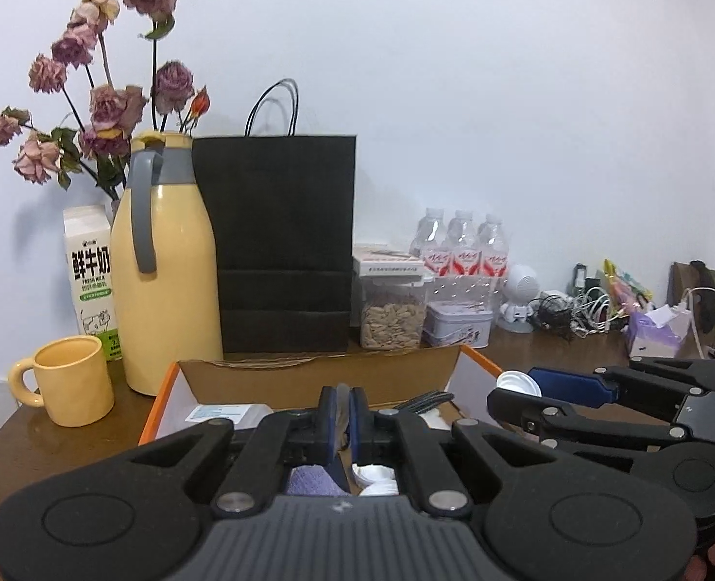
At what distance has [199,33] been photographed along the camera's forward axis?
1.612ft

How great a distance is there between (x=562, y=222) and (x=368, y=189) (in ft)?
1.50

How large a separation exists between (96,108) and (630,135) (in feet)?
3.74

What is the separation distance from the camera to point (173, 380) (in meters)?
0.30

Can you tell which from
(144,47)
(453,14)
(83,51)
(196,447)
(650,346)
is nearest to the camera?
(196,447)

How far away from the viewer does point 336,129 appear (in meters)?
0.59

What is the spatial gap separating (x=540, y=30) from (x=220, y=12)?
2.256ft

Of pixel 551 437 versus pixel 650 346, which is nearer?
pixel 551 437

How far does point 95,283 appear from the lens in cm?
41.6

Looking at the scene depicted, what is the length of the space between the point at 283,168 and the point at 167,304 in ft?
0.83

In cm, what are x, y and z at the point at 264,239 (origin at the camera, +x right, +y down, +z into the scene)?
(-13.4, -7.4, 51.1)

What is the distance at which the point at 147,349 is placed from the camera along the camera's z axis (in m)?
0.36

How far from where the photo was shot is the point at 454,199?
664 millimetres

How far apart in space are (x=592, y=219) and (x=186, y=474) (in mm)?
931

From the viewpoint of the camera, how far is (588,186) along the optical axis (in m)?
0.71

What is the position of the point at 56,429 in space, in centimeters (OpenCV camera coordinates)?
(-33.5, 15.1, 27.8)

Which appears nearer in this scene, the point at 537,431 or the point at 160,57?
the point at 537,431

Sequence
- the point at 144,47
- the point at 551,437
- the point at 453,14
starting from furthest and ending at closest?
the point at 453,14 → the point at 144,47 → the point at 551,437

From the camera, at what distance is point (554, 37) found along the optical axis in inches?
23.87

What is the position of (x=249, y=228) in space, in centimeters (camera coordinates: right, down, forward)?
(-15.5, -9.2, 50.5)

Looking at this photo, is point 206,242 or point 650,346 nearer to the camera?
point 206,242

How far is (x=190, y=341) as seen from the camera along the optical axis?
0.39 m

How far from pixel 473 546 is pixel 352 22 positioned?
0.73 meters
